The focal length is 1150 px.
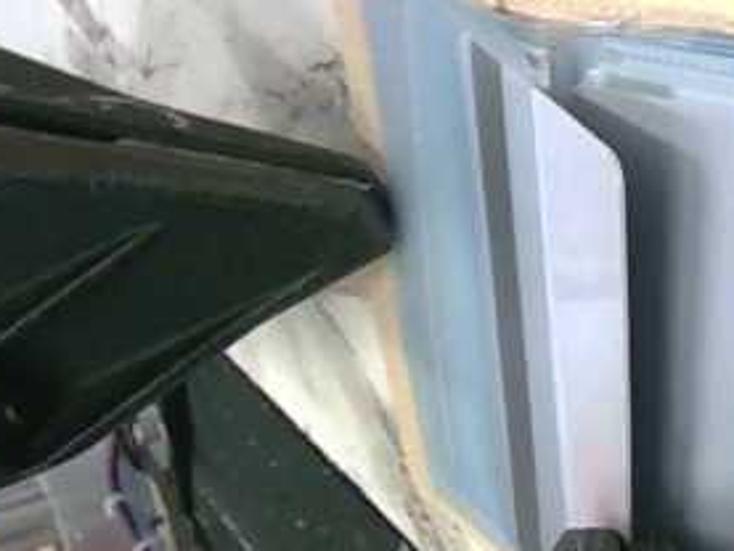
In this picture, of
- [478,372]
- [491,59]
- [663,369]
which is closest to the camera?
[663,369]

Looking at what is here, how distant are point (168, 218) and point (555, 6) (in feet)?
0.254

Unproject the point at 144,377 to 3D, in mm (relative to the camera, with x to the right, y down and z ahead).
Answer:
(-38, 19, 218)

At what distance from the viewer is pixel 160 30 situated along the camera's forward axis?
31.5 cm

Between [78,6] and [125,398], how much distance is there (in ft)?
0.627

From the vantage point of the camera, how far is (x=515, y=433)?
0.610ft

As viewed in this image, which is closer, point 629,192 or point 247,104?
point 629,192

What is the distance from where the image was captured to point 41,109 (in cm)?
20.6

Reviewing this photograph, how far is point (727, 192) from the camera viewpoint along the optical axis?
127 millimetres

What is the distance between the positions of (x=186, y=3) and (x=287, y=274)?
0.347 ft

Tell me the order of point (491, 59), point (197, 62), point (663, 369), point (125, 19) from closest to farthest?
point (663, 369), point (491, 59), point (197, 62), point (125, 19)

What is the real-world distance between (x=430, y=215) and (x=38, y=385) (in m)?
0.077

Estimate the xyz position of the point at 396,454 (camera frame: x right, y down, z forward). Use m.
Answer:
(0.006, 0.038, 0.251)

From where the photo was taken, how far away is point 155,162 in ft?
0.655

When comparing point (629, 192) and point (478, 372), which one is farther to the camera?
point (478, 372)

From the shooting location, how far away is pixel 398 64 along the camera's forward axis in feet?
0.635

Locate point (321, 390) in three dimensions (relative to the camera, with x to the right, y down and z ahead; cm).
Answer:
(-1.0, 2.8, 28.5)

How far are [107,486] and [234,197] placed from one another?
41.8 cm

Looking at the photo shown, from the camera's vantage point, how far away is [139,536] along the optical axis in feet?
1.781

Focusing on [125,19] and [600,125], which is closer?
[600,125]

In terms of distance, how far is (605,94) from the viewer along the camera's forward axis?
14.6cm

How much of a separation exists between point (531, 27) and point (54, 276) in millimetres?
92

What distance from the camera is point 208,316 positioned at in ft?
0.700
